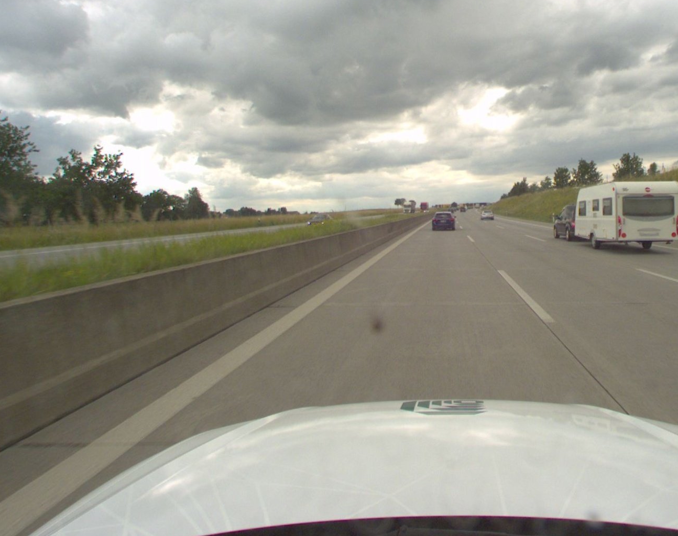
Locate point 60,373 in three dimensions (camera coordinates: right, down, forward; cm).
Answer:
(-210, 78, 461)

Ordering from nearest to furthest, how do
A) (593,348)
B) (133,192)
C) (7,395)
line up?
(7,395)
(593,348)
(133,192)

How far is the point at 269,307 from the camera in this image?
29.0 feet

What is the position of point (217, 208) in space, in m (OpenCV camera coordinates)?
(-1.73, -0.91, 8.01)

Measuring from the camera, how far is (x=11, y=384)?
419 centimetres

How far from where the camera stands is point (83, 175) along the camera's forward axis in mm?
54155

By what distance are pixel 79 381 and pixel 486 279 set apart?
27.0 ft

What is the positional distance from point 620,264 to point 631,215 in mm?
2831

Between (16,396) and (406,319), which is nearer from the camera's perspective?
(16,396)

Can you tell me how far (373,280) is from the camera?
11485mm

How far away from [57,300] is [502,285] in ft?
25.0

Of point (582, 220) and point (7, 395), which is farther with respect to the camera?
point (582, 220)

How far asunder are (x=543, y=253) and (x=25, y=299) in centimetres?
1570

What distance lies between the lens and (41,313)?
14.6 ft

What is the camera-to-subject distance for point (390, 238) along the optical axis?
27.7 metres

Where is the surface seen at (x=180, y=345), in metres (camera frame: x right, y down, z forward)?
(-1.67, 0.81, 6.23)

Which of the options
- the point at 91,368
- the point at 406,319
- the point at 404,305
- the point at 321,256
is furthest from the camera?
the point at 321,256

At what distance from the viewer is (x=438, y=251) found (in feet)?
62.0

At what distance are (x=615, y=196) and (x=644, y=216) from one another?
1.37 m

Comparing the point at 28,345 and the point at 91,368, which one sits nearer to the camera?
the point at 28,345

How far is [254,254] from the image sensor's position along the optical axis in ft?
28.7

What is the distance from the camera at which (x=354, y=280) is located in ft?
38.4

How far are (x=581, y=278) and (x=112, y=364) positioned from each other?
29.6ft
